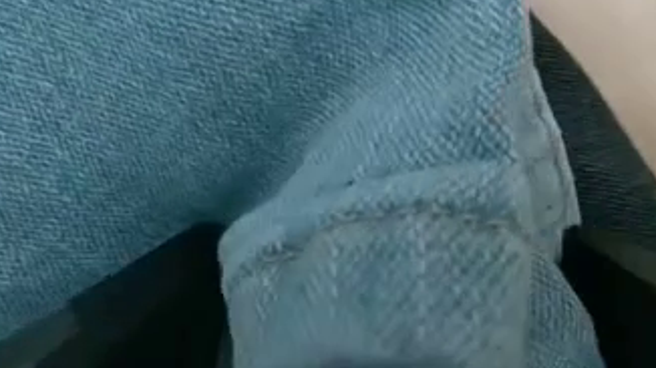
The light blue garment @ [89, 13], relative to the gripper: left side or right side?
Left.
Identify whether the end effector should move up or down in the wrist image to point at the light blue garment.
Direction: up.
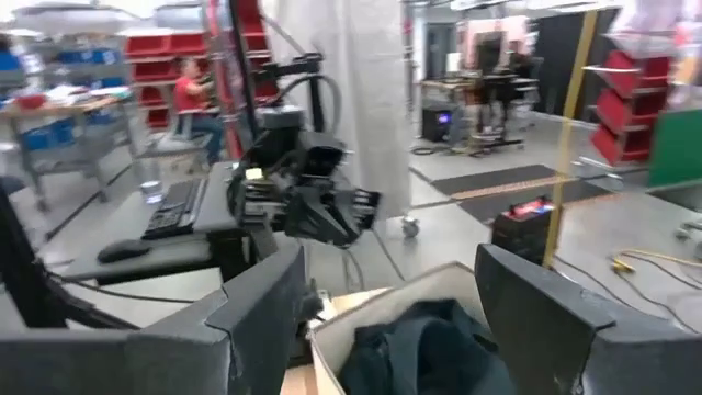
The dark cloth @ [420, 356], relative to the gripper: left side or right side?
Right.
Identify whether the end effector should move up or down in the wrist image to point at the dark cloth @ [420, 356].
Direction: down.
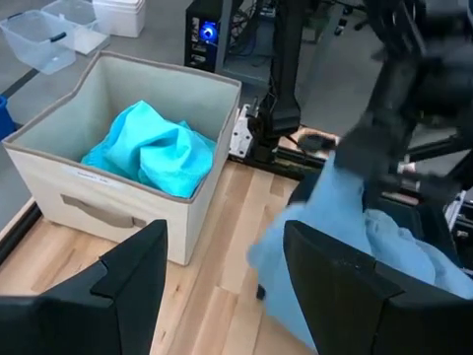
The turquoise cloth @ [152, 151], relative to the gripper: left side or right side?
Left.
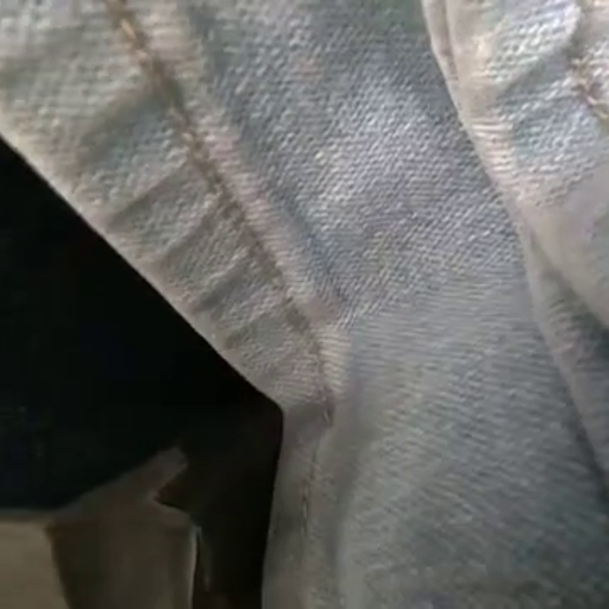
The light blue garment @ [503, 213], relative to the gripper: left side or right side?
Right.
